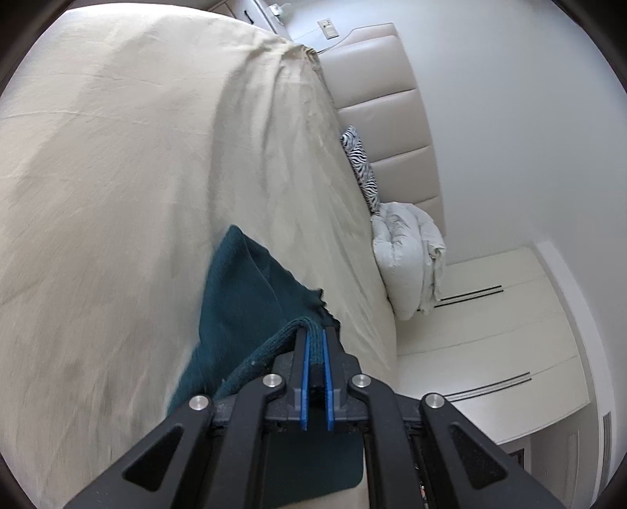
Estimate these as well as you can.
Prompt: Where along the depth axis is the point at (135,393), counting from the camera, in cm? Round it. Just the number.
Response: 10

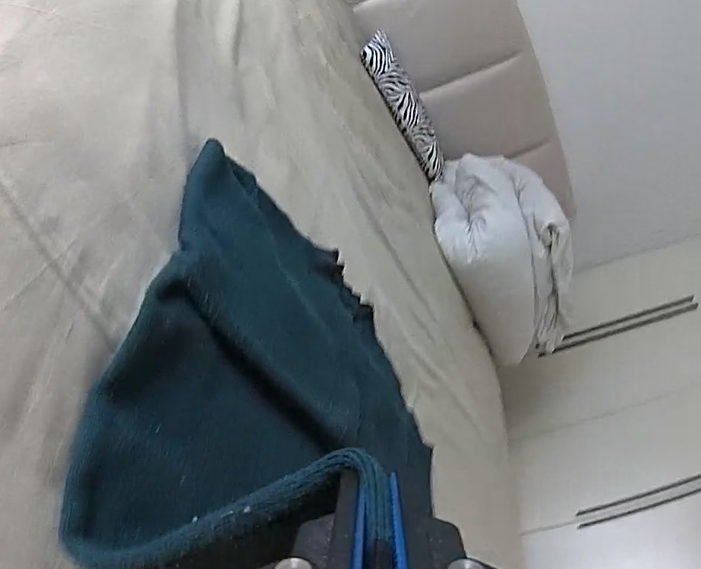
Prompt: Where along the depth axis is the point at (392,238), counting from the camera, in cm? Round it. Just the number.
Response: 89

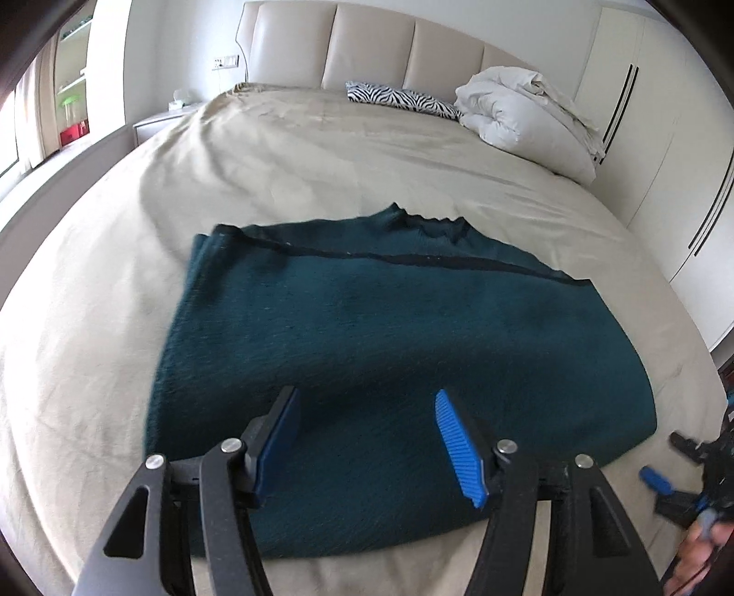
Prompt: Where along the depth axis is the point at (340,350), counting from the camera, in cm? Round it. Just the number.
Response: 18

